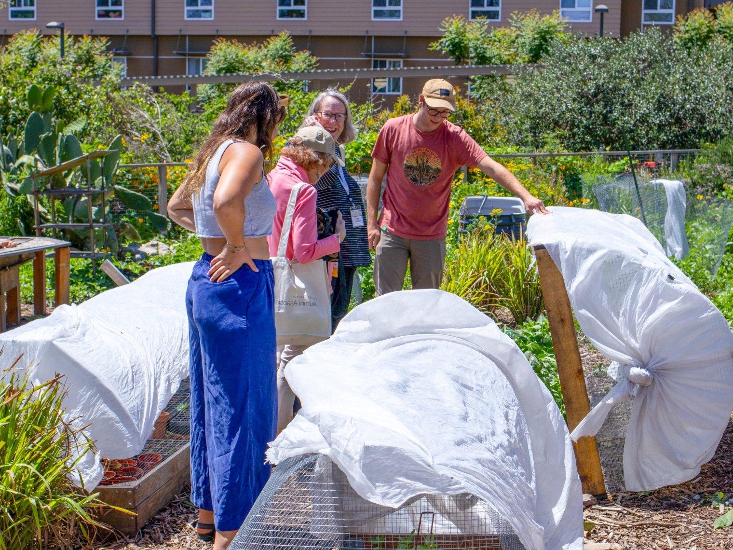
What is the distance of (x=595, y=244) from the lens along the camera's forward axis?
315 cm

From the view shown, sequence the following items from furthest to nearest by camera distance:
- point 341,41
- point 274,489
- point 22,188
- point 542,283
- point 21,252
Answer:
point 341,41 → point 22,188 → point 21,252 → point 542,283 → point 274,489

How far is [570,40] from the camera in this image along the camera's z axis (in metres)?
18.5

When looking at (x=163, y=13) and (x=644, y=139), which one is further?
(x=163, y=13)

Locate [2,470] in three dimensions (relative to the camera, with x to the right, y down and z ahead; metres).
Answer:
(-1.20, 0.64, 2.60)

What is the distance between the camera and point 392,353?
103 inches

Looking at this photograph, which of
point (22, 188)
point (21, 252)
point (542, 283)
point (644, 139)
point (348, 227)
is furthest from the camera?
point (644, 139)

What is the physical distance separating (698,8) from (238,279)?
2843 cm

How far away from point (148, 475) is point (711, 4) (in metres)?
30.7

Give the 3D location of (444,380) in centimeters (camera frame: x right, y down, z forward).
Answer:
(24, 32, 239)

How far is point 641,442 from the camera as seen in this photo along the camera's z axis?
3281 mm

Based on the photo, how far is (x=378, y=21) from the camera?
93.0 feet

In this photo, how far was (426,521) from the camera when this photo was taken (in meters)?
2.17

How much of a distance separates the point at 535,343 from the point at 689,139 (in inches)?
442

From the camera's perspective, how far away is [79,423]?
10.2ft

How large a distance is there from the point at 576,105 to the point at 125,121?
8.20 m

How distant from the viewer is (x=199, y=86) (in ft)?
86.6

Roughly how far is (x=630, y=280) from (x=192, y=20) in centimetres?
2847

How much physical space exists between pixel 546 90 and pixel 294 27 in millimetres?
15254

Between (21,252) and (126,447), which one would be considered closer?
(126,447)

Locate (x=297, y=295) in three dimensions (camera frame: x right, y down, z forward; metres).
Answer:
(-0.32, 0.09, 3.63)

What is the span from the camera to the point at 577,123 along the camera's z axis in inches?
591

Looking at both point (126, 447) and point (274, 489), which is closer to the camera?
point (274, 489)
